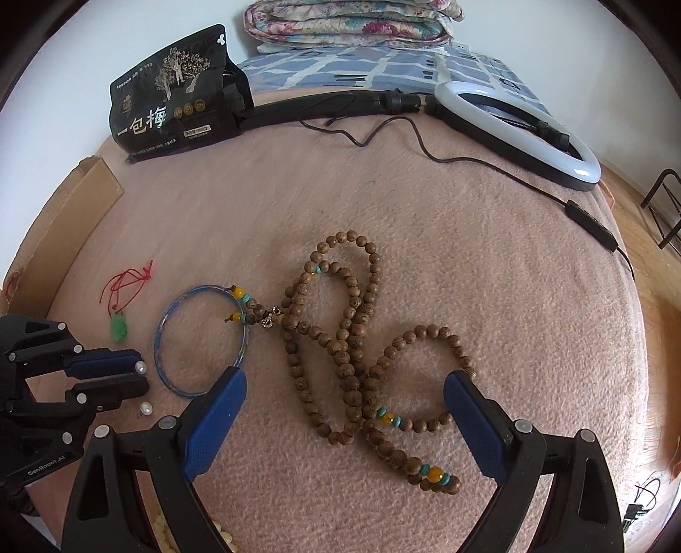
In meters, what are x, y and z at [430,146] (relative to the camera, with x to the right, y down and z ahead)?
(0.084, -0.142, 0.210)

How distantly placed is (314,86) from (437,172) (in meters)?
0.330

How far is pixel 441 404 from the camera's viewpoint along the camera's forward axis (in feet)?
0.366

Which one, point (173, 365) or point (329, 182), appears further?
point (329, 182)

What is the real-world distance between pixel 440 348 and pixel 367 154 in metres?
0.173

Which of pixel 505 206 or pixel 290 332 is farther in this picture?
pixel 505 206

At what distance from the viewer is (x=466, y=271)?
145mm

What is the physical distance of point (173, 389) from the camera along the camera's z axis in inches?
4.72

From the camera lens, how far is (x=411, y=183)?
0.602ft

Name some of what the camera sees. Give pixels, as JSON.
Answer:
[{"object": "wooden bead necklace", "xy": [341, 340]}]

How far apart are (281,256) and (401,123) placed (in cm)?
20.6

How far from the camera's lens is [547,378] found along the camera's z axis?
0.358ft

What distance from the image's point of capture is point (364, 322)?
131 millimetres

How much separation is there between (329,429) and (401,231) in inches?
4.86

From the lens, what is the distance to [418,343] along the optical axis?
127 mm

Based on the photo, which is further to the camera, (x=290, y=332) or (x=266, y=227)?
(x=266, y=227)

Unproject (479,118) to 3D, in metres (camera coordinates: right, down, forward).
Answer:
(0.140, -0.181, 0.195)

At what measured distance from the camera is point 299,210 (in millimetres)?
177
